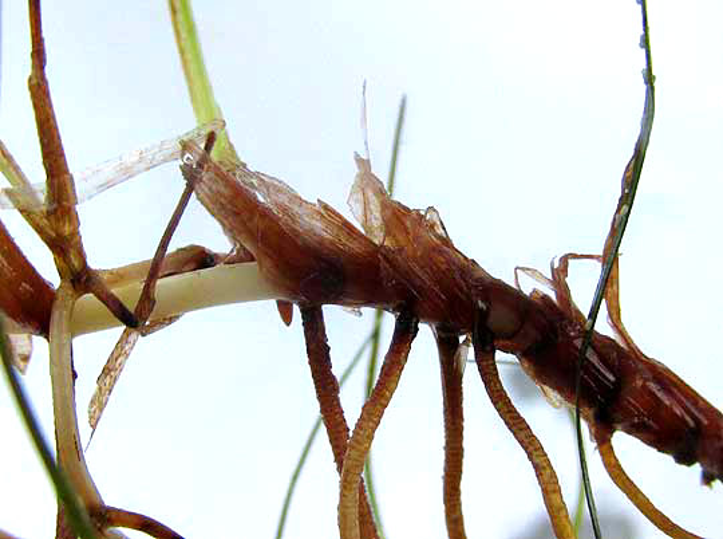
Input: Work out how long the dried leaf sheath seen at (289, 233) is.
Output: around 22 mm
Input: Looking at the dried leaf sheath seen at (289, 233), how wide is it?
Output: around 8 mm
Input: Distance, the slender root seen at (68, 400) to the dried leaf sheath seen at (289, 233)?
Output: around 23 mm
